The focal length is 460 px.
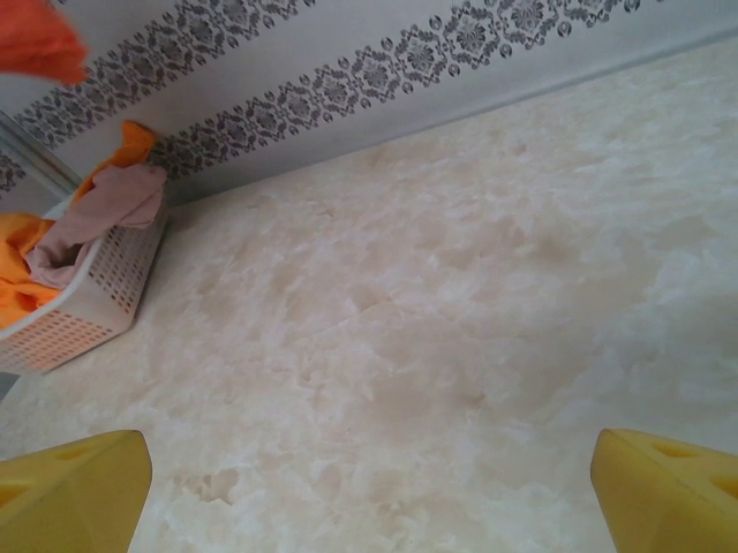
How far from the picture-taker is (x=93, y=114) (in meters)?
0.70

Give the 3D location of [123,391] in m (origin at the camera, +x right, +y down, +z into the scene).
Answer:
(-0.281, 0.126, 0.516)

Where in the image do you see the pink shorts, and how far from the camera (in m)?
(115, 198), 0.559 m

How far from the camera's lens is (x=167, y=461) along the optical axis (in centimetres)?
41.0

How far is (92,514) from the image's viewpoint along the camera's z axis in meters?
0.08

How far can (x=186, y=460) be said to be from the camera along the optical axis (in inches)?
15.71

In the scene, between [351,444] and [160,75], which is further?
[160,75]

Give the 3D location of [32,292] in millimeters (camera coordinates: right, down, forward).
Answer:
(-413, 13, 551)

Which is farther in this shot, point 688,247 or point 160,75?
point 160,75

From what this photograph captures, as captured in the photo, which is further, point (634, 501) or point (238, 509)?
point (238, 509)

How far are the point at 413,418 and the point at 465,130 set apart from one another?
1.092ft

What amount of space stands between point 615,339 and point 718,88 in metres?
0.25

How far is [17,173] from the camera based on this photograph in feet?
2.54

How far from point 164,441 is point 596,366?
38.1 cm

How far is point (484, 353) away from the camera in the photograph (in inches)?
12.63

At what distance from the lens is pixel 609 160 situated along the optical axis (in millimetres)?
374

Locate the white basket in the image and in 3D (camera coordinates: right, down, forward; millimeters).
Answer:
(110, 288), at (-325, 9, 565)

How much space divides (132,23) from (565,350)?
2.051 feet

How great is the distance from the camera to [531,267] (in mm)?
346

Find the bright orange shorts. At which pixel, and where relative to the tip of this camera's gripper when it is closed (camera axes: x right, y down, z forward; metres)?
[21,277], offset (-0.427, -0.041, 0.456)
